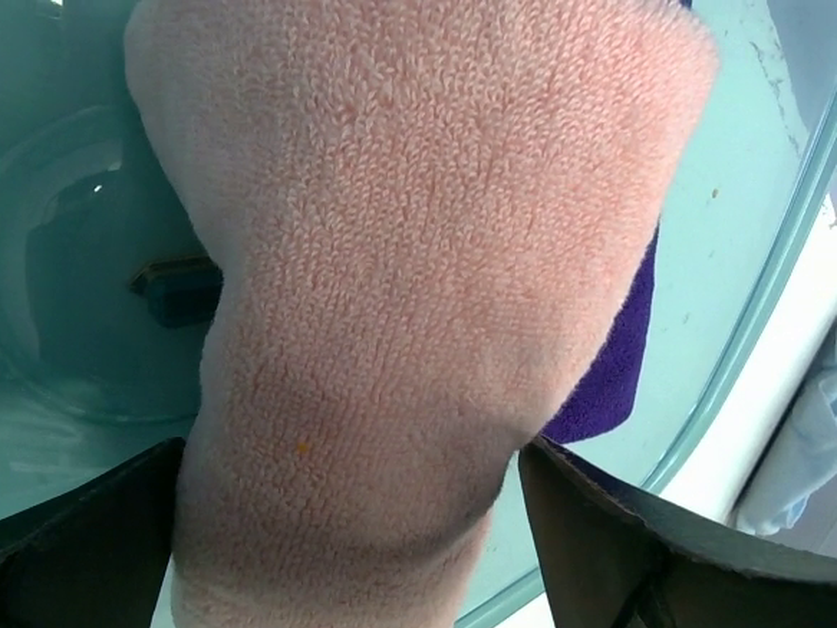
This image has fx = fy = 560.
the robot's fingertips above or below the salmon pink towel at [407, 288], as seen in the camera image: Below.
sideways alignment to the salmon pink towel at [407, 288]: Right: 1.2 cm.
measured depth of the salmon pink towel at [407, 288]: 10.1 cm.
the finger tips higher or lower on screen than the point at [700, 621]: Higher.
